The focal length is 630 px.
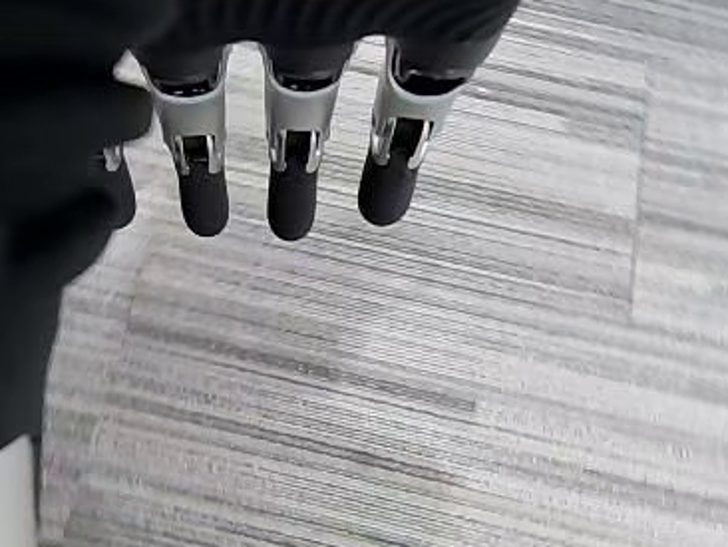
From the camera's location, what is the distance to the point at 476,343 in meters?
0.607

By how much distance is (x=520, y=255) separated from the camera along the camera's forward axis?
650mm

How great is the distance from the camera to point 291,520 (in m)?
0.509

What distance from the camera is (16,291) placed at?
5.9cm

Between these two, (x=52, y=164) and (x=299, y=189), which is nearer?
(x=52, y=164)

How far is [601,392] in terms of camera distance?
617 mm

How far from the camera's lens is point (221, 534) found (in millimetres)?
491

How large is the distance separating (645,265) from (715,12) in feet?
1.028

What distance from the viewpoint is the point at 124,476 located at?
0.490 meters

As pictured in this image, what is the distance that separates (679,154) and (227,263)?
0.471 m

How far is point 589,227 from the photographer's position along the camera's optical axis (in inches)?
26.67

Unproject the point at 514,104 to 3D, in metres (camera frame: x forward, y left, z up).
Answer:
(0.710, -0.145, 0.165)

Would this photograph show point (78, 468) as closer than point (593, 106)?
Yes

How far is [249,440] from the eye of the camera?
1.725ft

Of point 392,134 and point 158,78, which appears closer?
point 158,78

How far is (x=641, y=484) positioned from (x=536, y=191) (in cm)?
29.1

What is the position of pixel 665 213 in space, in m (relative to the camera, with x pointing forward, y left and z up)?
(0.701, -0.289, 0.052)

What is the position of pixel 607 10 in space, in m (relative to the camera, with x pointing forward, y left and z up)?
(0.776, -0.248, 0.269)

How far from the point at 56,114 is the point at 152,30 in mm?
15

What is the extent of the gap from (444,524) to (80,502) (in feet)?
1.028

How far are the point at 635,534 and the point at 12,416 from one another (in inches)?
24.22

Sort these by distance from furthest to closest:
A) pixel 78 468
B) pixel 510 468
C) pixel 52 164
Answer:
pixel 510 468, pixel 78 468, pixel 52 164

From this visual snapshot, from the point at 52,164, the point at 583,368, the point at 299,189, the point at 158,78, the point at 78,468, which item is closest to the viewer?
the point at 52,164
